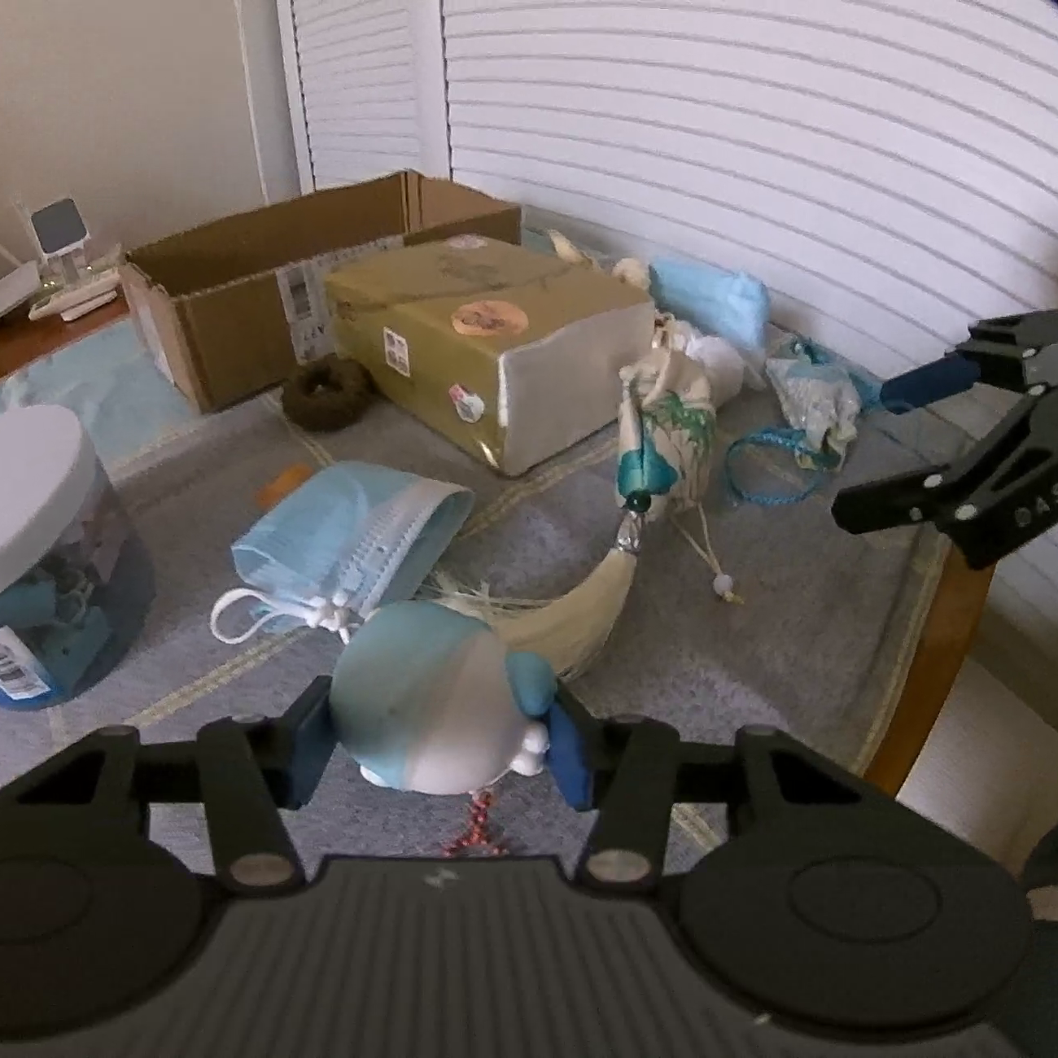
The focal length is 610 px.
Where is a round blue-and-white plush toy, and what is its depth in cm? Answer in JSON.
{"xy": [435, 706], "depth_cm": 12.5}
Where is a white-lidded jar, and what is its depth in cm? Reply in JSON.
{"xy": [10, 553], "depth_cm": 14.5}
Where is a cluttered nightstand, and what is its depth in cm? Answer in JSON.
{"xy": [24, 339], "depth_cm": 58.4}
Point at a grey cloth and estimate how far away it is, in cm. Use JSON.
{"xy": [815, 652], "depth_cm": 17.8}
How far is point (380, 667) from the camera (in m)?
0.130
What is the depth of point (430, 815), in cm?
15.5
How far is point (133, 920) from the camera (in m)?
0.047
